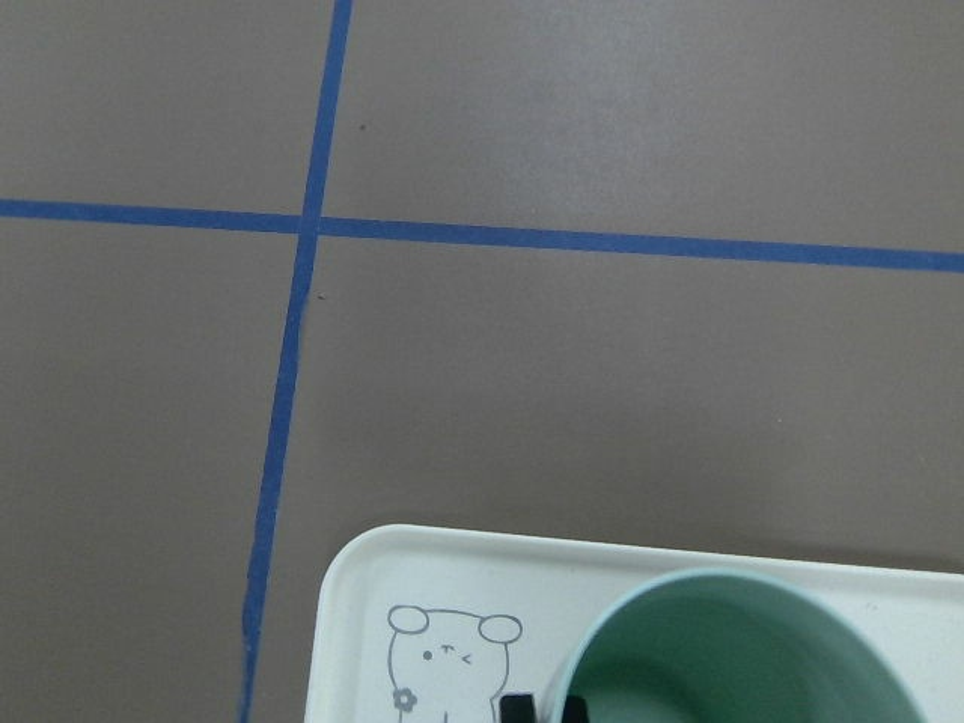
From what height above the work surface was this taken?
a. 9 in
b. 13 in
b
